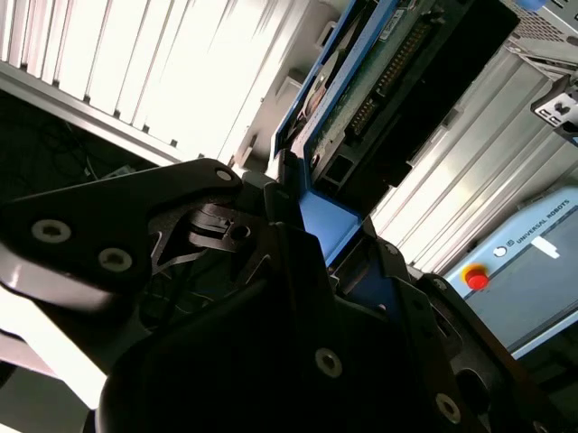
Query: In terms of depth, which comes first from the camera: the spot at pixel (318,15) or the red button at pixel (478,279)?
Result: The spot at pixel (318,15)
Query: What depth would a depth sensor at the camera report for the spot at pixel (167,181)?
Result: 9.5 centimetres
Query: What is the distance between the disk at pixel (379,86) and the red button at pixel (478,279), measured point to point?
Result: 47.2 centimetres
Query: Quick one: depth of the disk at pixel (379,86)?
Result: 11.7 centimetres
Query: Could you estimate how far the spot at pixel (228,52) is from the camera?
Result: 41.4 centimetres
